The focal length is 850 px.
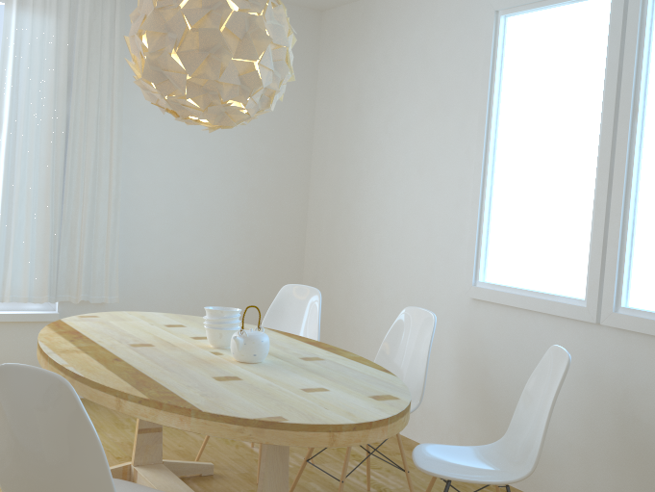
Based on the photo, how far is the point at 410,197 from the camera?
5.08 m

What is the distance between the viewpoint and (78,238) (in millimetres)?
5282

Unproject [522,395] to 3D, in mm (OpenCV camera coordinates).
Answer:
(728, 556, 3144)

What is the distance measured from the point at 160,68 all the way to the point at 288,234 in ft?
10.2

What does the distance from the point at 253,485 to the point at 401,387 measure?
4.52ft

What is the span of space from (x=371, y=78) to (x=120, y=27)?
1594 millimetres

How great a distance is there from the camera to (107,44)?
17.4 ft

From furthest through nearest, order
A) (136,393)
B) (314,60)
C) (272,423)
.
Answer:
1. (314,60)
2. (136,393)
3. (272,423)

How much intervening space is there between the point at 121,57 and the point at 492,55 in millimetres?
2336

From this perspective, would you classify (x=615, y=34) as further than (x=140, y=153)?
No

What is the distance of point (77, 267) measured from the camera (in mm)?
5287

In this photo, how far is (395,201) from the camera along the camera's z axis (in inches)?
205

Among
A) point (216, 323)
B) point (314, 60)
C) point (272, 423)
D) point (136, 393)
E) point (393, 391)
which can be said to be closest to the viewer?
point (272, 423)

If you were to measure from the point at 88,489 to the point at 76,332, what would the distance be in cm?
160

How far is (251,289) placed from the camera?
5992mm

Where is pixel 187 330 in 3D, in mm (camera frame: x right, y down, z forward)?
(-625, 378, 3841)

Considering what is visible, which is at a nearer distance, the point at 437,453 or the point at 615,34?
the point at 437,453

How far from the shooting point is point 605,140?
3.73m

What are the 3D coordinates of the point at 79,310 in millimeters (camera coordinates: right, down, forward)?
(-1549, 403, 5413)

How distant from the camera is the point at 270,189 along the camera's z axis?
600 cm

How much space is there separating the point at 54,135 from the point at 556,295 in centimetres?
309

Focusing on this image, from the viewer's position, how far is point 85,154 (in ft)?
17.4

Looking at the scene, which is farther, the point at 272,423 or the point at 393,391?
the point at 393,391
